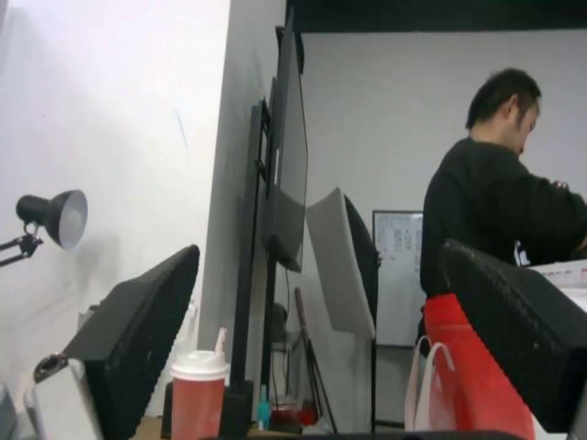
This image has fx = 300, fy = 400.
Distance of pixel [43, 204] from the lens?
74.3 centimeters
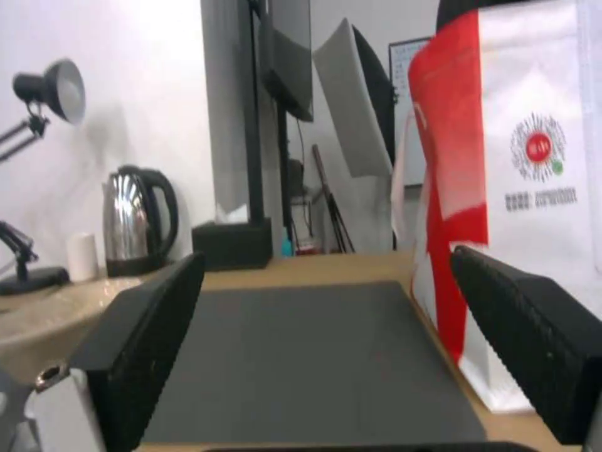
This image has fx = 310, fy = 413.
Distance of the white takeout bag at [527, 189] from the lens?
27.7 centimeters
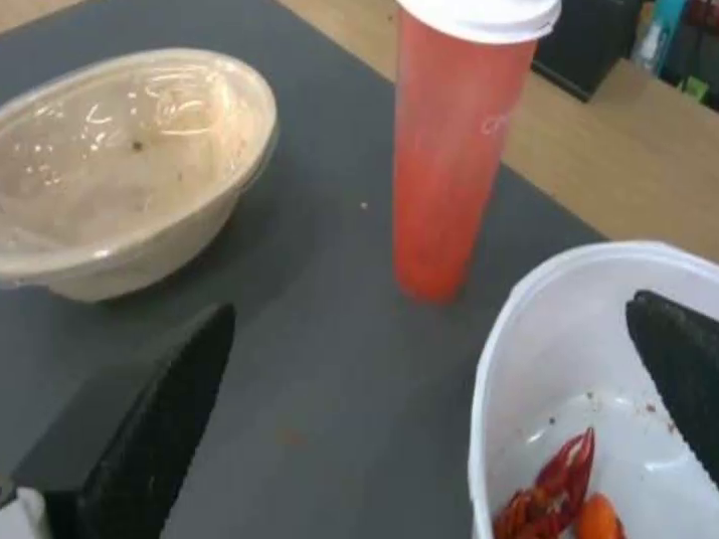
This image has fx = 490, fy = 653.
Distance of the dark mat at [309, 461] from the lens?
29.7 centimeters
